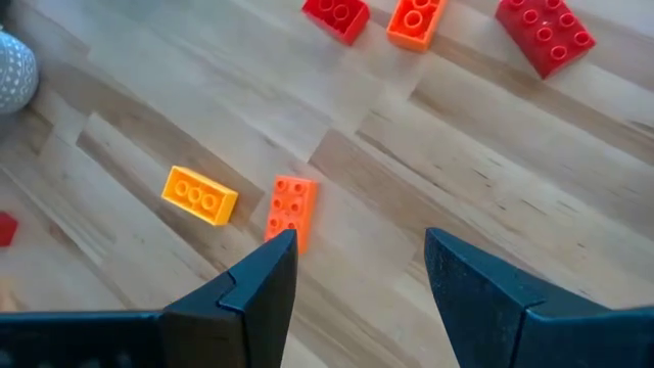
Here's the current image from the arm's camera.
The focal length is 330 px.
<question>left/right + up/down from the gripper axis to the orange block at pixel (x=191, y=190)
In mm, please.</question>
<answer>Go 138 mm to the left and 53 mm down.</answer>
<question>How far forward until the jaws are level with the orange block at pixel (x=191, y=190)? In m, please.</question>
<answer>About 0.182 m along the axis.</answer>
